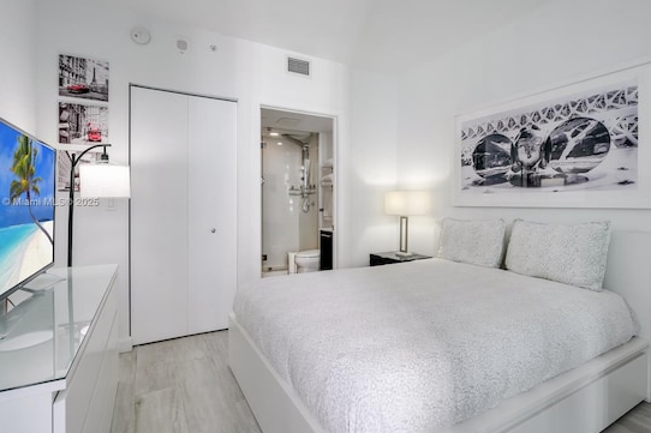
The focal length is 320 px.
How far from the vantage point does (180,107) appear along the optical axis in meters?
2.86

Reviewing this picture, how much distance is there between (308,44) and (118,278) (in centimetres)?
270

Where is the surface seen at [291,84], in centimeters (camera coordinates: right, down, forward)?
(-35, -137, 330)

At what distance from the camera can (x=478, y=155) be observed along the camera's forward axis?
2920 mm

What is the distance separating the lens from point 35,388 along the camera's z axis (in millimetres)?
775

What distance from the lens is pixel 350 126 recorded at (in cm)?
365

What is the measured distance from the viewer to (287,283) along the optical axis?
2.05 m

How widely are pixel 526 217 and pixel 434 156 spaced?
1.16m

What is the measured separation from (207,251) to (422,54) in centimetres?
293

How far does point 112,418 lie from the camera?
174cm

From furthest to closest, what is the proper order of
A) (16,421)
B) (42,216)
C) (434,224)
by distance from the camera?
(434,224) → (42,216) → (16,421)

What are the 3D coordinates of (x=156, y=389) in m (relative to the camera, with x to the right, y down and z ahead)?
(-1.06, 1.08, 2.09)

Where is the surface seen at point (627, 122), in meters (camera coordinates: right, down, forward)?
(1.91, -0.59, 1.99)

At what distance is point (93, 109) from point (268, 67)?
5.12 ft

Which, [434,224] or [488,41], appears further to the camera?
[434,224]

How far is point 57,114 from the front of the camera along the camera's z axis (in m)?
2.44

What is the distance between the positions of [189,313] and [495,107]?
3.27 metres

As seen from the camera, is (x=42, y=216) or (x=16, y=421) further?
(x=42, y=216)

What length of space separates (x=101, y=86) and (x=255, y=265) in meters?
1.98

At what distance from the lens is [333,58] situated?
3.41m

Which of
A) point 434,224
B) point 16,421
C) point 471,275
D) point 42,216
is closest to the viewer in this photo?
point 16,421

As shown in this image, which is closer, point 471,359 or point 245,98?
point 471,359

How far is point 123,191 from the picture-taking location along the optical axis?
2.18m
